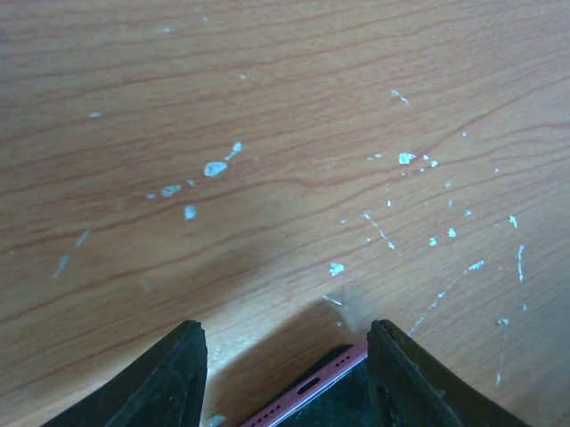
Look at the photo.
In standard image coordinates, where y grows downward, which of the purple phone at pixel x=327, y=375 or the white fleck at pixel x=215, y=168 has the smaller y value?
the white fleck

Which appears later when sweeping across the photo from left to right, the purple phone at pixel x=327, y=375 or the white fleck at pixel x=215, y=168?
the purple phone

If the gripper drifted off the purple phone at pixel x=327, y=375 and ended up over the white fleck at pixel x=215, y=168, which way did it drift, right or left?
left

